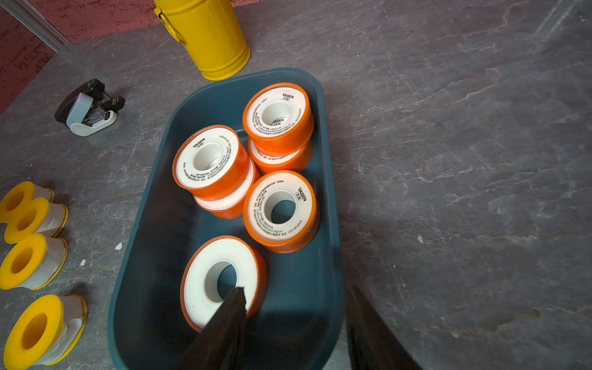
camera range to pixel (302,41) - 13 in.
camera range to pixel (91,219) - 11 in.
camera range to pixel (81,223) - 11 in.
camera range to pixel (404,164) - 8 in.
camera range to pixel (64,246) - 10 in.
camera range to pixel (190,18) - 10 in.
